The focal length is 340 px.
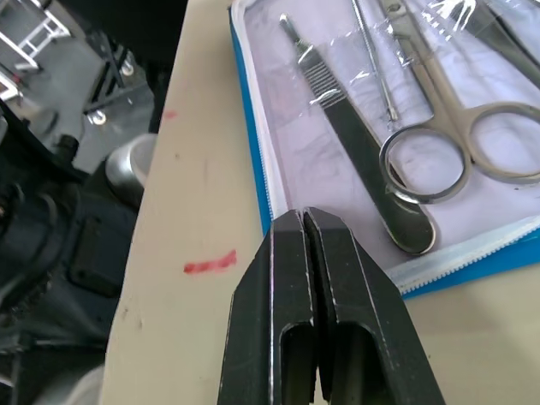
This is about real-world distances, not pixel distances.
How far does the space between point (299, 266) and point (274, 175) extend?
52mm

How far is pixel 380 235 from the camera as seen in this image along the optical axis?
9.3 cm

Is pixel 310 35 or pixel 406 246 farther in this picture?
pixel 310 35

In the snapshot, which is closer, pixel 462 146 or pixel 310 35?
pixel 462 146

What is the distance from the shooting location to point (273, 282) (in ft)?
0.210

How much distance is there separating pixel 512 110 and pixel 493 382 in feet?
0.244

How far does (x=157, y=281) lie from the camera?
123mm

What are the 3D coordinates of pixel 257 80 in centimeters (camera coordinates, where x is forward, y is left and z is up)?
(14.7, 0.6, 5.3)

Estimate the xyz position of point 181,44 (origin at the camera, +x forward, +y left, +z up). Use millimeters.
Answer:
(223, 59, 106)

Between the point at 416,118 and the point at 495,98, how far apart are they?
2.3 cm

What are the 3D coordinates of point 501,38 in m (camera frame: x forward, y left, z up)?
(0.112, -0.078, 0.055)

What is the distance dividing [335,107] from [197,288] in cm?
8.1

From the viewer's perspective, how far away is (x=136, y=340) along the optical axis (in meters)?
0.113

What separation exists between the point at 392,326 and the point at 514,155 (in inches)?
2.57

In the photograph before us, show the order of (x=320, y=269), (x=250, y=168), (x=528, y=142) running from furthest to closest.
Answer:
(x=250, y=168), (x=528, y=142), (x=320, y=269)

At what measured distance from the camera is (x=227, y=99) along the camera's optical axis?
16.4 centimetres

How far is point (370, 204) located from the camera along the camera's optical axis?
99 mm

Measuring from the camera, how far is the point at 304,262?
71 millimetres

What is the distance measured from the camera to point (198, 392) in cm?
9.6

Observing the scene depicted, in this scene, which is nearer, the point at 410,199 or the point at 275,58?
the point at 410,199

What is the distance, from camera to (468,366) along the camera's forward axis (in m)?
0.075

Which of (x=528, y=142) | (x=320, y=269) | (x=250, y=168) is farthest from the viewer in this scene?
(x=250, y=168)

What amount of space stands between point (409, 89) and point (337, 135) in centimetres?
2.9
